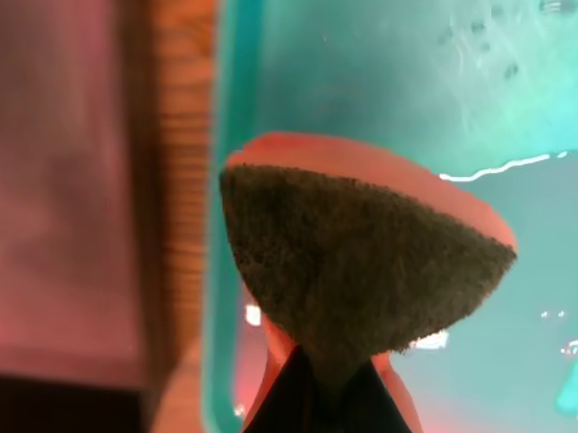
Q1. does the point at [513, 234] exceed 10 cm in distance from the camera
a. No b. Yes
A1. b

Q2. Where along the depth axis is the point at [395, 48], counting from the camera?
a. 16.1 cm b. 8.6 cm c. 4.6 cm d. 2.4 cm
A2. a

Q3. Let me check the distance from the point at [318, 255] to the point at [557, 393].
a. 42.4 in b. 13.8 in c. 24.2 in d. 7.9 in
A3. d

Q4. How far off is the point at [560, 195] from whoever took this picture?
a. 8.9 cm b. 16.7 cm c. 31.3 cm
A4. b

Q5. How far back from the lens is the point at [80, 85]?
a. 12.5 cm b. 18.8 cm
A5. b

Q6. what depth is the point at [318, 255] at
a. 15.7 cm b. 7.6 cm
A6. b

